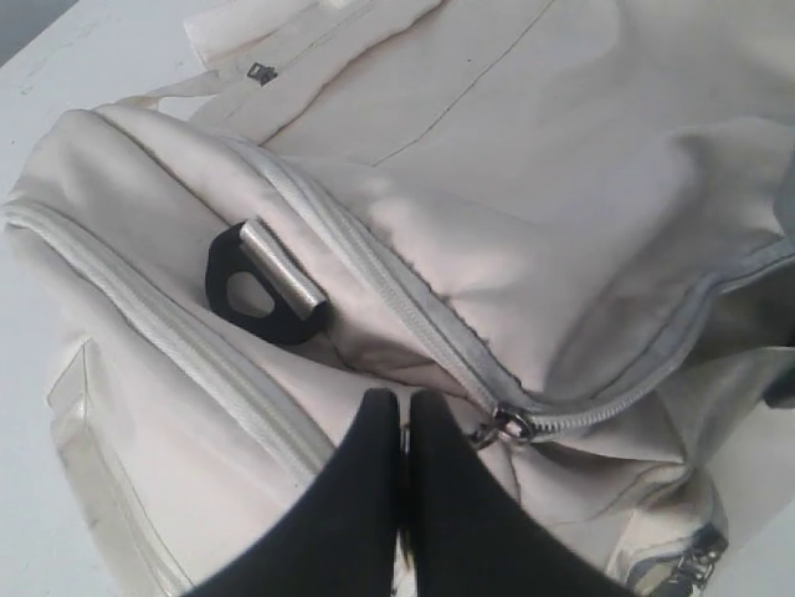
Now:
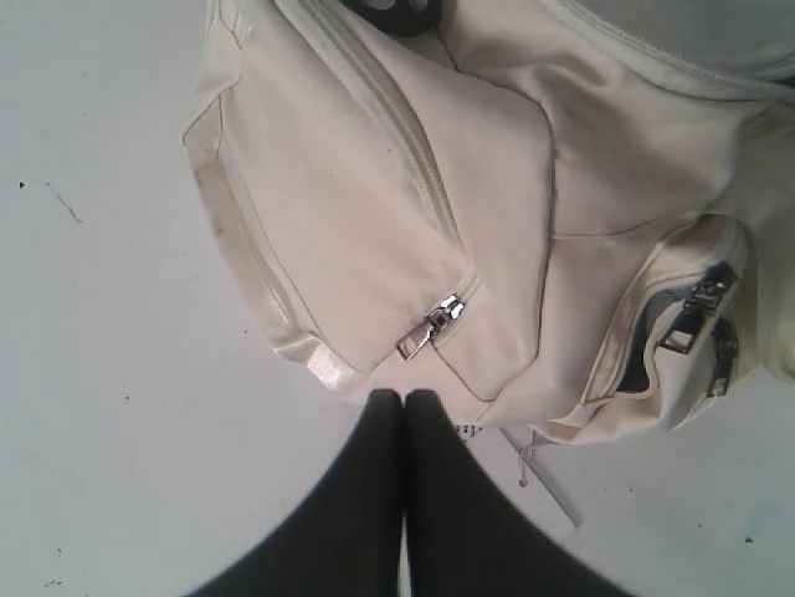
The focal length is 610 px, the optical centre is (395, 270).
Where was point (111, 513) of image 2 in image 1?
out of view
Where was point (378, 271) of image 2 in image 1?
hidden
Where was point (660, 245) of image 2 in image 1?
[638, 512]
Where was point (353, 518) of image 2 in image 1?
on the gripper
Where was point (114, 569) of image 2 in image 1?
out of view
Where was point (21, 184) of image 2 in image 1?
out of view
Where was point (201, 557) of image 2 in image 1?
out of view
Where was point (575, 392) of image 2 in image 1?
out of view
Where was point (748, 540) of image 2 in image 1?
out of view
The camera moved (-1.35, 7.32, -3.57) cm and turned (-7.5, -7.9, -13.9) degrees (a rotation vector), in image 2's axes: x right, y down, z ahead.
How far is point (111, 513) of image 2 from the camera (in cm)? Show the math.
Match in image 1: out of view, so can't triangulate
Depth by eye ≈ 34.5 cm
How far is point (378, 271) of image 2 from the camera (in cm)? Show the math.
Match in image 1: hidden, so can't triangulate
Depth by eye ≈ 30.0 cm
